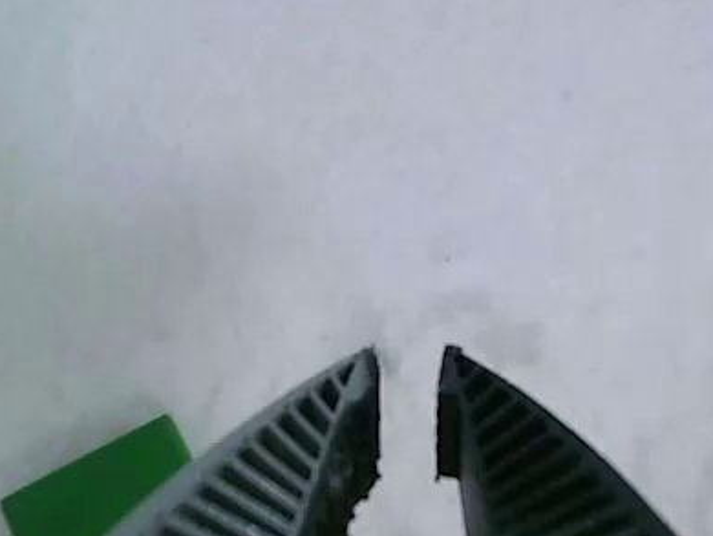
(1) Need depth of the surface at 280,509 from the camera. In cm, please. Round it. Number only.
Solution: 10
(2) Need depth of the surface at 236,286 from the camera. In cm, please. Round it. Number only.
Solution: 19
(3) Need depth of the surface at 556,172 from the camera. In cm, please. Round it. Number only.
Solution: 20
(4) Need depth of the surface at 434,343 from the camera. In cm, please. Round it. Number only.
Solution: 19
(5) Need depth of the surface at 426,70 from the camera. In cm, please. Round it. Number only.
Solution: 21
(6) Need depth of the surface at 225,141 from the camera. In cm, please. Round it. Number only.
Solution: 20
